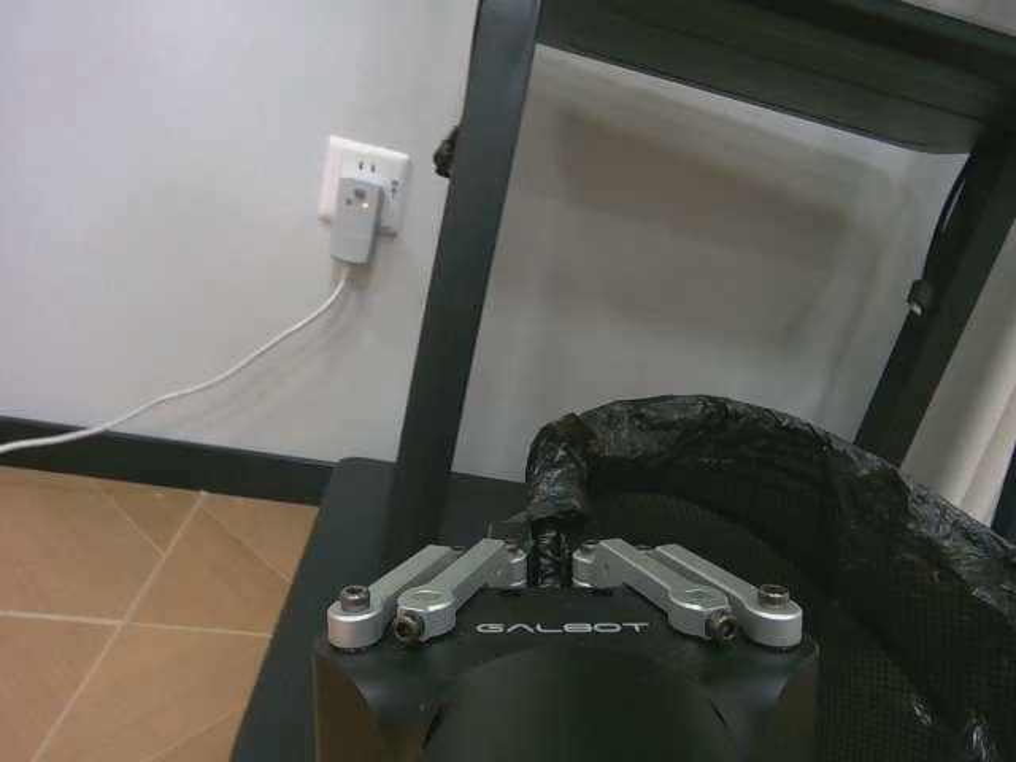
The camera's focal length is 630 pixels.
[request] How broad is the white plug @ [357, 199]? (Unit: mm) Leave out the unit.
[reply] 44
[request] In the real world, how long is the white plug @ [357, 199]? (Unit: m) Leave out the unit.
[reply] 0.084
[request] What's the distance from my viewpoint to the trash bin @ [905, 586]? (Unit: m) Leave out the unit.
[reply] 0.257
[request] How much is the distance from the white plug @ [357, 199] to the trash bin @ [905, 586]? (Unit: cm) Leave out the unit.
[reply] 56.8
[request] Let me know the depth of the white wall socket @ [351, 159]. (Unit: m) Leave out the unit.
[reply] 0.655
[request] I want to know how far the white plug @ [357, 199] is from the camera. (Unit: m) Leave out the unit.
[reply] 0.638
